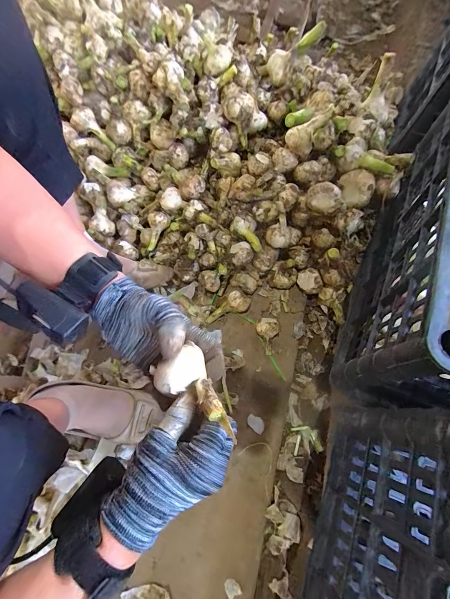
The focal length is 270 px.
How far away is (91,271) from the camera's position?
27.3 cm

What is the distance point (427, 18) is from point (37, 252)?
126.7 cm

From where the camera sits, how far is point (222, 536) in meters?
0.400

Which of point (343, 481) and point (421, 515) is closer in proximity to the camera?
point (421, 515)

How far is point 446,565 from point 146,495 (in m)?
0.208

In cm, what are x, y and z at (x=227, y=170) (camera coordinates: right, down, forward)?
(0.5, -25.9, 55.5)

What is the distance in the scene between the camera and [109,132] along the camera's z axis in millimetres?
598

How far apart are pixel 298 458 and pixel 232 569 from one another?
0.182m

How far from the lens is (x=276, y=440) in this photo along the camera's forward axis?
1.484 feet

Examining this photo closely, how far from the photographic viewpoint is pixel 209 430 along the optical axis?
225 millimetres

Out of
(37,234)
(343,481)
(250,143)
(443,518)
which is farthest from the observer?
(250,143)

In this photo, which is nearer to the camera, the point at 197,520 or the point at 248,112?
the point at 197,520

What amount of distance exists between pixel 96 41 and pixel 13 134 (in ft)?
1.468

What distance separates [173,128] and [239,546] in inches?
30.03

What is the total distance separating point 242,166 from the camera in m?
0.580

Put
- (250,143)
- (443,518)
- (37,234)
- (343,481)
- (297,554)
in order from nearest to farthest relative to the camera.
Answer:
(443,518)
(37,234)
(343,481)
(297,554)
(250,143)

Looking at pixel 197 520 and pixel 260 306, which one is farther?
pixel 260 306

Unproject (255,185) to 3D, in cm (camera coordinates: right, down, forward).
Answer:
(5.8, -21.3, 51.2)

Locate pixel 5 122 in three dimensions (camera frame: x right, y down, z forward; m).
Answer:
(-0.256, -0.206, 0.327)

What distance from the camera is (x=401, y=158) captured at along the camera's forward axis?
0.478 m

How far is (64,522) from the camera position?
23.8 cm

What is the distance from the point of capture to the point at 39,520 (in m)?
0.374

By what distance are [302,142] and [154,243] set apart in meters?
0.337
